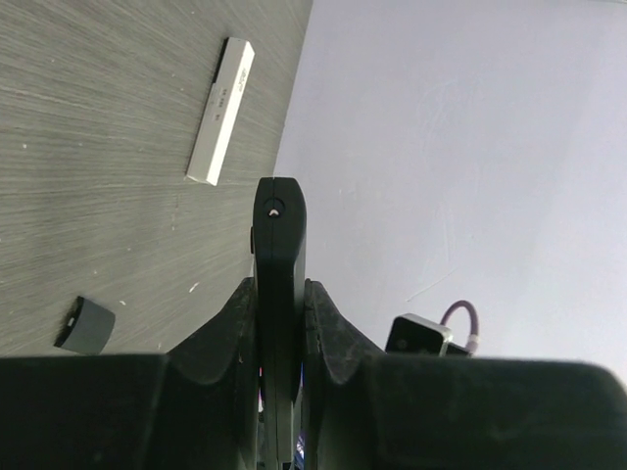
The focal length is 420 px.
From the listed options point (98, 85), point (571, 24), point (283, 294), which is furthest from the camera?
point (571, 24)

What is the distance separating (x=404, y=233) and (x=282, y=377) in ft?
2.353

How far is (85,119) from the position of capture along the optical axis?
0.260m

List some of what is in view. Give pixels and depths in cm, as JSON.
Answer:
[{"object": "remote", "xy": [278, 235], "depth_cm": 10.1}]

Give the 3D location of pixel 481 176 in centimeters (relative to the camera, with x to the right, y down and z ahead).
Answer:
(30.0, -10.5, 78.1)

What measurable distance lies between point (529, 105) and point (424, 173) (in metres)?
0.208

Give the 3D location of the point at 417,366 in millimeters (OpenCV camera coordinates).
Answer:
(8, 11, 35)

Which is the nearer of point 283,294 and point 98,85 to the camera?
point 283,294

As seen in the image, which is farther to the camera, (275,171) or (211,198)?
(275,171)

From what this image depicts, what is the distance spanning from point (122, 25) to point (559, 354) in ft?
2.840

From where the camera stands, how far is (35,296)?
25.6cm

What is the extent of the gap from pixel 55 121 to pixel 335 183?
602 mm

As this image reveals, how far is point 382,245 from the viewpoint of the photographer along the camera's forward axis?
2.673 ft

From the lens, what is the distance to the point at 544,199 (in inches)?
30.49

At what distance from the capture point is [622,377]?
2.616 ft

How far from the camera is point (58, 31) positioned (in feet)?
0.728

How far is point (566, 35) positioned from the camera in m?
0.738

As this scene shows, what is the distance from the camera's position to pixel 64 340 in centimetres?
28.7
